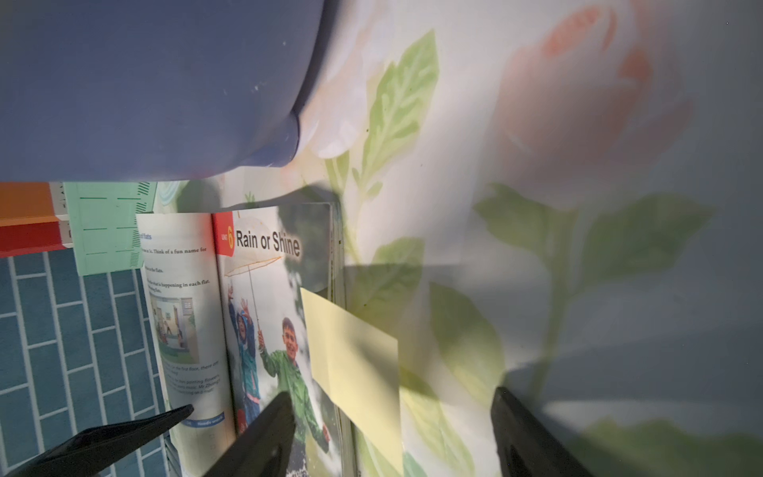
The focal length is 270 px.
With 0.3 m more along my pointing direction, would I still be short of the book @ (x=229, y=265)? Yes or no?
no
Tell me how much farther the gripper must advance to line up with the pale yellow sticky note @ (x=353, y=351). Give it in meters. Digits only.
0.030
In this wrist-cam shot, is the pale yellow sticky note @ (x=353, y=351) on the left or the right side of the fingers?
left
Tell me which way, left or right, the TCP should go for the book @ (x=229, y=265).
left
